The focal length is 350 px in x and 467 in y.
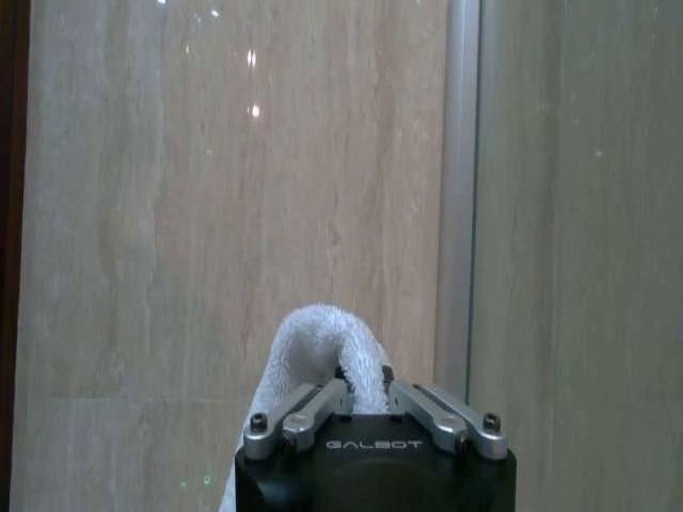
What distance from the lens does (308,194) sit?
42.8 cm

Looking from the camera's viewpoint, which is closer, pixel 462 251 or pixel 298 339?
pixel 298 339

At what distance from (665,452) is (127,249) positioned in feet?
2.549

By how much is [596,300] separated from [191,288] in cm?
55.4

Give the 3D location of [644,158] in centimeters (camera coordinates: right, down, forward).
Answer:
(45.4, -11.9, 51.8)

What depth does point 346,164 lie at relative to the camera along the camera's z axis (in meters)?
0.436

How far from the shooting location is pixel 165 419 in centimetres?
40.0

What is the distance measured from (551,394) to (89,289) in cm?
60.1

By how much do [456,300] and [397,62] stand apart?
0.794ft

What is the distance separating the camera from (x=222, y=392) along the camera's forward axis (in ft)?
1.341

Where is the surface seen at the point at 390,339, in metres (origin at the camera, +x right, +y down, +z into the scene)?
(0.058, 0.073, 0.438)

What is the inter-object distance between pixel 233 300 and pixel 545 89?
477mm

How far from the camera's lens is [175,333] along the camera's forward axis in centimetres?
40.2

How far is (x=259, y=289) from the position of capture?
417mm

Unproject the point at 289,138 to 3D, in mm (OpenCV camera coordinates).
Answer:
(-68, -116, 427)

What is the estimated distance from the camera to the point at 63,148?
38.8 cm

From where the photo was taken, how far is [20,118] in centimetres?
37.6

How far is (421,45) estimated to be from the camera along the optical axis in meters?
0.455

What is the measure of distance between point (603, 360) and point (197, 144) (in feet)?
1.966

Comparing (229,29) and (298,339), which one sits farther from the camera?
(229,29)

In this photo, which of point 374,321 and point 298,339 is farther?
point 374,321
